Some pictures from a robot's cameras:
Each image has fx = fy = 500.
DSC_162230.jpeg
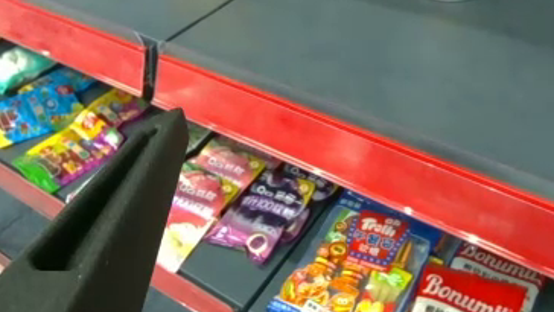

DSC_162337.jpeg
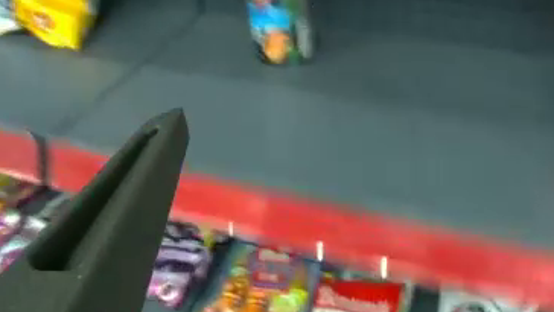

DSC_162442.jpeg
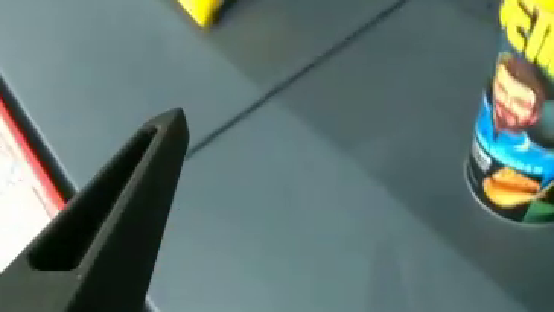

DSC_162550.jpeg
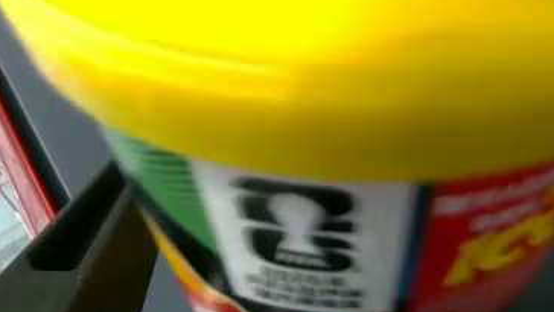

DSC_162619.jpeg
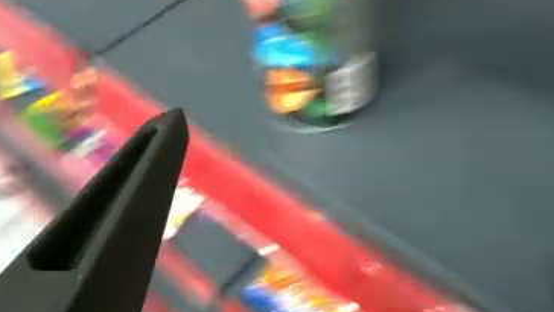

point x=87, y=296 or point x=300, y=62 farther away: point x=300, y=62
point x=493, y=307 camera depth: 220 mm
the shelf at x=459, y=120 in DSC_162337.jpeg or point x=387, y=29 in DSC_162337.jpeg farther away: point x=387, y=29 in DSC_162337.jpeg
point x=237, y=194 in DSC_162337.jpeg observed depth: 412 mm
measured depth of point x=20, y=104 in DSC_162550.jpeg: 340 mm
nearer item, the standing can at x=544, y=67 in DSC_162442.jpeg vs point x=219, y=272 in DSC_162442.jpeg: the standing can at x=544, y=67 in DSC_162442.jpeg
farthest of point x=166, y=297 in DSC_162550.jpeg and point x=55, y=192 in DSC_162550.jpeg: point x=55, y=192 in DSC_162550.jpeg
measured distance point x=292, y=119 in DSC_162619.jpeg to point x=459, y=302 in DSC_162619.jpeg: 133 mm
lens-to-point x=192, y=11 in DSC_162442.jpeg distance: 380 mm
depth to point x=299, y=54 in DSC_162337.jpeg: 541 mm
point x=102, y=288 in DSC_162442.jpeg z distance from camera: 85 mm
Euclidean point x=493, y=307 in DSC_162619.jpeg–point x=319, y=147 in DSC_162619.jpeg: 125 mm
